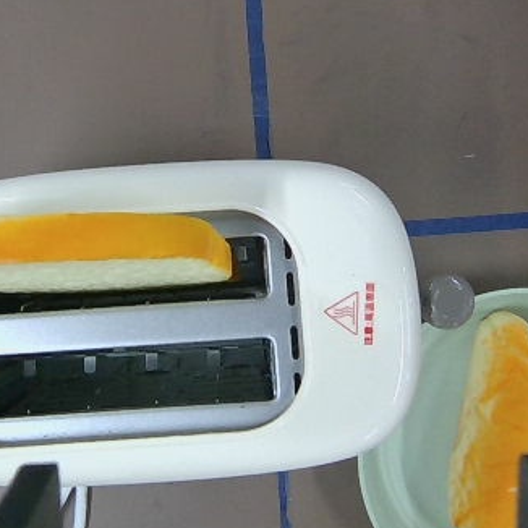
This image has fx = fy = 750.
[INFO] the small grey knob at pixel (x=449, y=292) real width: 22 mm
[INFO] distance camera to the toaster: 307 mm
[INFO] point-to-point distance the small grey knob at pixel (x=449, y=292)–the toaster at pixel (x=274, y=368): 84 mm
